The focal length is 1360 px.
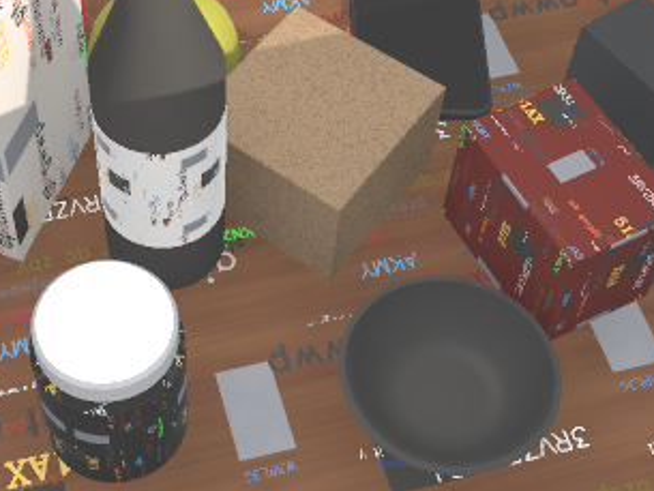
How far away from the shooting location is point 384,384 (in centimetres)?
65.4

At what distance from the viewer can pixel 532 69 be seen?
770 mm

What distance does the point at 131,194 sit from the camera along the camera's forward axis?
609 millimetres

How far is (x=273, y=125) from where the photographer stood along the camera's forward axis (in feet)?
2.154

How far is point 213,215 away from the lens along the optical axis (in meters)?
0.645

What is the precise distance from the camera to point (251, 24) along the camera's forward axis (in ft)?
2.544

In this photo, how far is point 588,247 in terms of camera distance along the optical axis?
0.617 m

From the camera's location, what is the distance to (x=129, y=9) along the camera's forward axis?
52.7cm
